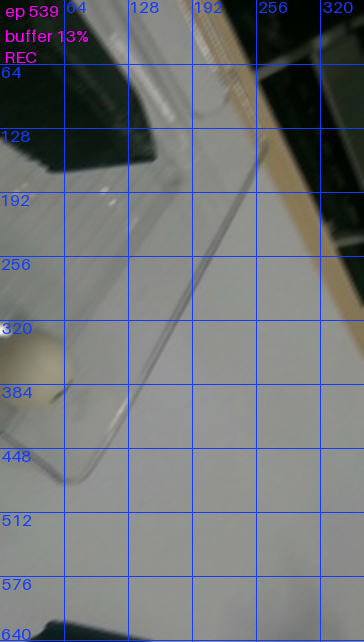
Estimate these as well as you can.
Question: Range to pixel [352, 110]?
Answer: 183.8 cm.

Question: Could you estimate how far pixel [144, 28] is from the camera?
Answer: 36.9 cm.

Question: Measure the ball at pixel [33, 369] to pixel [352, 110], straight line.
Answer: 195.2 cm.

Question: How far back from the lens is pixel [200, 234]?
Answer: 28.9 cm.

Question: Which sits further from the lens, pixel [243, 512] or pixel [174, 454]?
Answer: Pixel [243, 512].

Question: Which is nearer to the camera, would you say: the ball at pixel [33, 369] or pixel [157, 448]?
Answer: The ball at pixel [33, 369].

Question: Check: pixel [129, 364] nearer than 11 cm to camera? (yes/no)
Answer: No.

